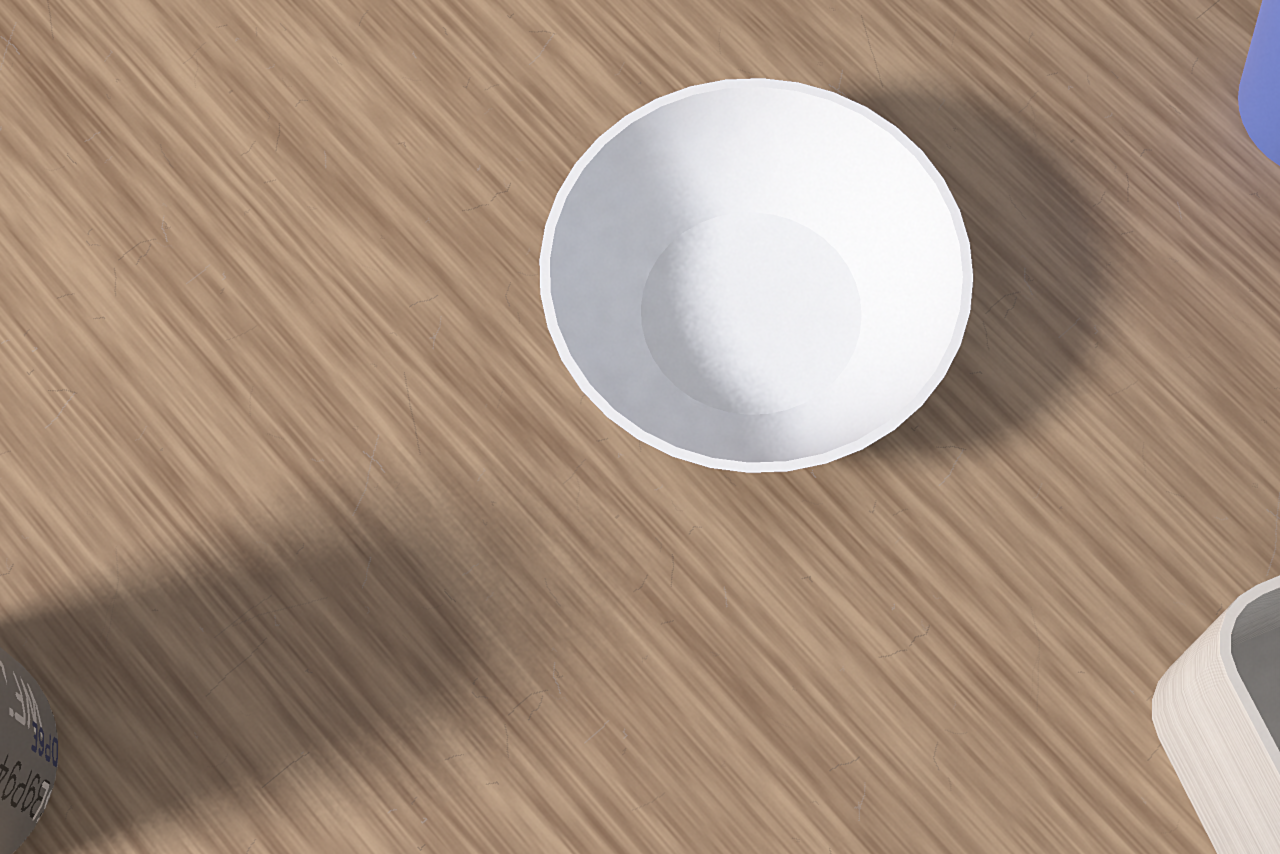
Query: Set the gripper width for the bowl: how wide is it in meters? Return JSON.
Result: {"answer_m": 0.126}
